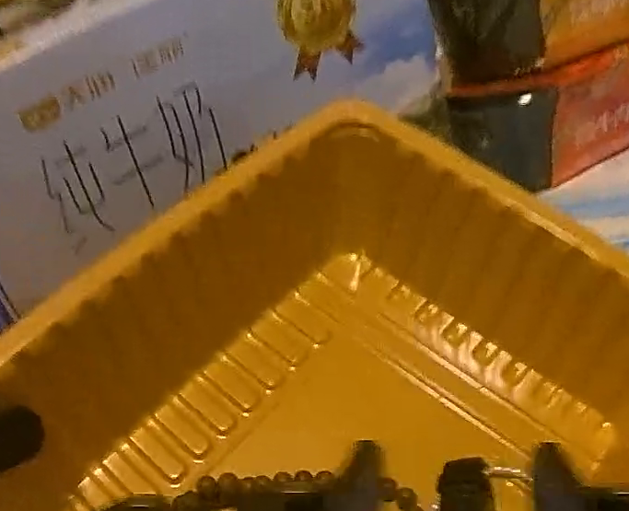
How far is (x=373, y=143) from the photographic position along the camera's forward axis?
0.306m

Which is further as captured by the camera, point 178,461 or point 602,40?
point 602,40

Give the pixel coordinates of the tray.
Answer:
(367,284)

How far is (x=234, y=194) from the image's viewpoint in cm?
27.8

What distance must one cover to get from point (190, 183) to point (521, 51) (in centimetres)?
21.7

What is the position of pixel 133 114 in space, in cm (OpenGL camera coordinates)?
(-8.8, 6.7, -31.7)

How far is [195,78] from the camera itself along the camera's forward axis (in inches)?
12.85

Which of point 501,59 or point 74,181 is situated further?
point 501,59

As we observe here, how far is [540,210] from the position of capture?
272 millimetres

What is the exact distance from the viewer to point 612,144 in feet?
1.490

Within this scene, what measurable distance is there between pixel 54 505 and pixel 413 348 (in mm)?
171

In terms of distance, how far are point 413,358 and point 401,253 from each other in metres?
0.050

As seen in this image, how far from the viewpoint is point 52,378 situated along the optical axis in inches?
9.43

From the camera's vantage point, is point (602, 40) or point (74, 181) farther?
point (602, 40)

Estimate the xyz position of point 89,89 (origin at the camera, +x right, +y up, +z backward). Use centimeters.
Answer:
(-10.6, 7.6, -30.1)

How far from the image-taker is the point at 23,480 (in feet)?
0.777

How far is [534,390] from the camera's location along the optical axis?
0.941 ft

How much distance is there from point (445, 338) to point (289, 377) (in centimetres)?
7.3
